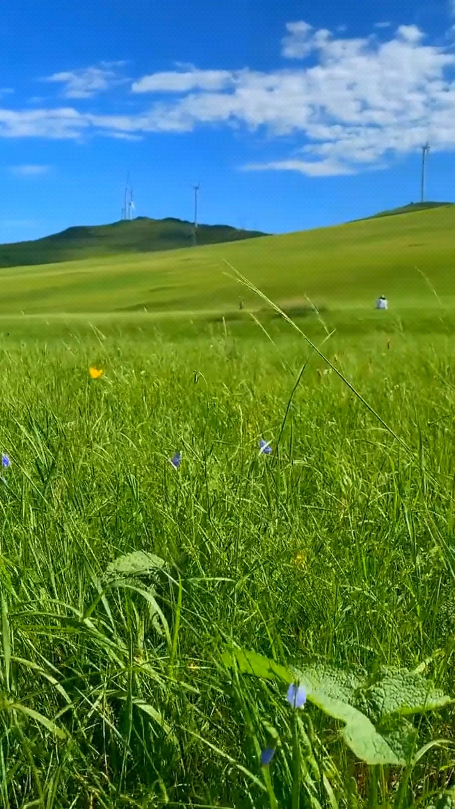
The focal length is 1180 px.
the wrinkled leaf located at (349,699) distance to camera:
1.22 m
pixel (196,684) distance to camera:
1.32 m
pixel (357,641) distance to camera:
1.38 m
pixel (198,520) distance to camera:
1.67 m
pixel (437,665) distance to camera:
1.32 m
